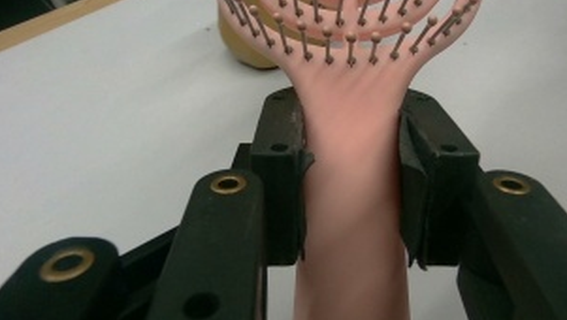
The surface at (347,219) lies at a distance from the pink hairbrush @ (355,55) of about 40 mm.
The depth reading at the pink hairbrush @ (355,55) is 99 mm.
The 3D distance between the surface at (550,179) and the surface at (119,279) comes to 179 mm.
